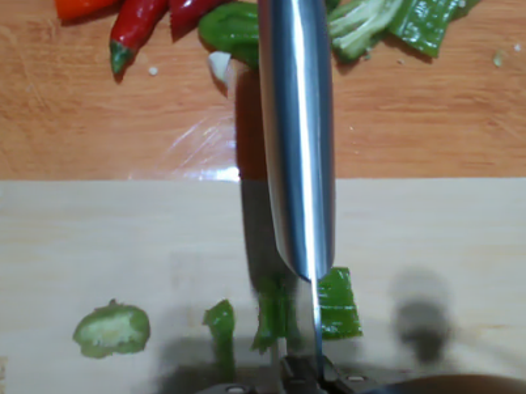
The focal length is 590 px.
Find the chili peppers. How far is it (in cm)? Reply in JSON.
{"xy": [111, 327], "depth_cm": 29.2}
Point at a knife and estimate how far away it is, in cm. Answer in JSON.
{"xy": [297, 127], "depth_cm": 18.5}
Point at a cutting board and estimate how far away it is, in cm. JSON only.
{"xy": [41, 258], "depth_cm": 29.4}
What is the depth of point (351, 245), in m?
0.29
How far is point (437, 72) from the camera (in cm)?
31.6
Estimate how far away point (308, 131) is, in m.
0.18
